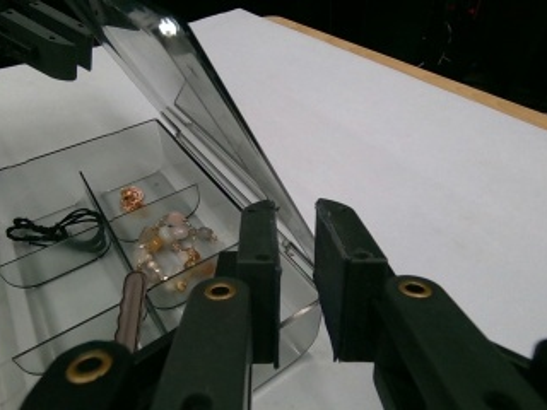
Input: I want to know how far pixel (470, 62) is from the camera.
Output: Somewhere near 169.0 cm.
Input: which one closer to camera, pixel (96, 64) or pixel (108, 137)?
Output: Should be pixel (108, 137).
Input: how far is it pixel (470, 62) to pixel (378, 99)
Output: About 162.4 cm.
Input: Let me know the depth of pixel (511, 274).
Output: Approximately 21.9 cm.
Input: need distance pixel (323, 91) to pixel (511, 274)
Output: About 24.8 cm.
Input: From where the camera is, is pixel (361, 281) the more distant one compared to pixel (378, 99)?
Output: No.
